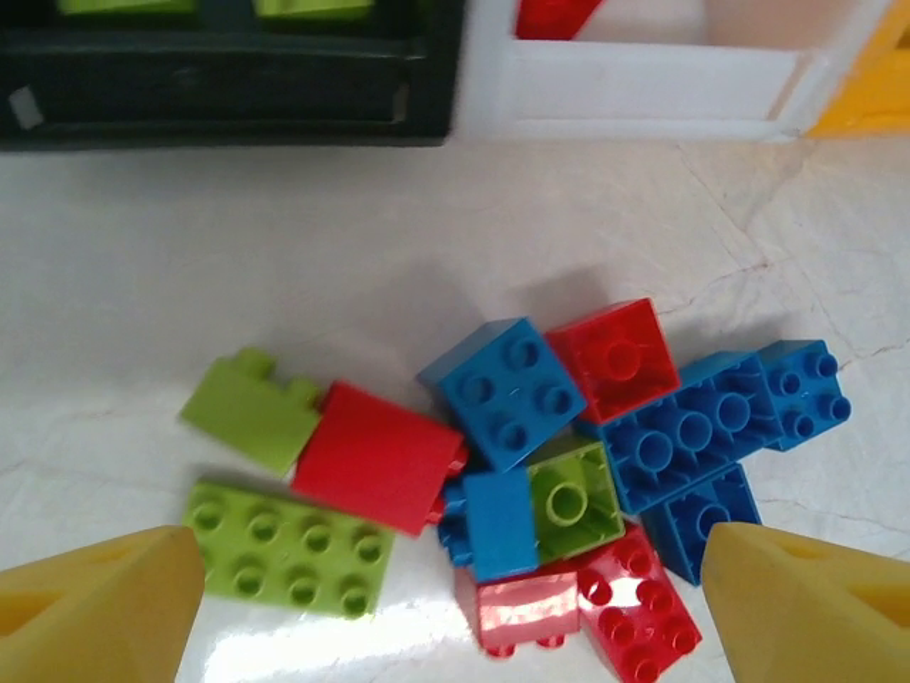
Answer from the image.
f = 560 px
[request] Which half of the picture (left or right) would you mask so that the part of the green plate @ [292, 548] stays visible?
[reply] right
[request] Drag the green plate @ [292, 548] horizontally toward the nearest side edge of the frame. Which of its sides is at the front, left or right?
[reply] left
